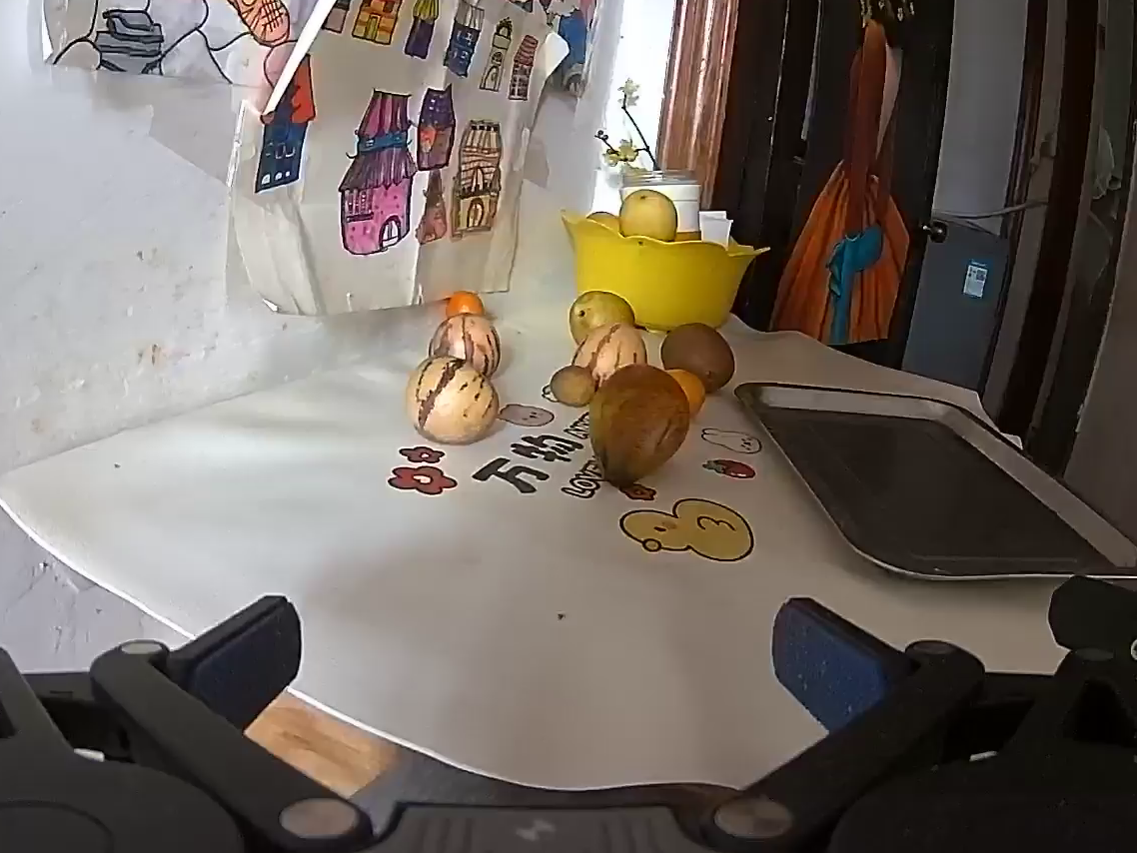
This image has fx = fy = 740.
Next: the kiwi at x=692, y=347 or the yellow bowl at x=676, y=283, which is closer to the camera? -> The kiwi
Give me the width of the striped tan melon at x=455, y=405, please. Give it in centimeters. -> Approximately 4.6 cm
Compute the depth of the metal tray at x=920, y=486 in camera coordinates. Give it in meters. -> Approximately 0.414 m
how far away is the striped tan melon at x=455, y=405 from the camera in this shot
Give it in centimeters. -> Approximately 36.3 cm
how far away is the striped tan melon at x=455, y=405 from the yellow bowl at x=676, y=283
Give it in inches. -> Approximately 15.3 in
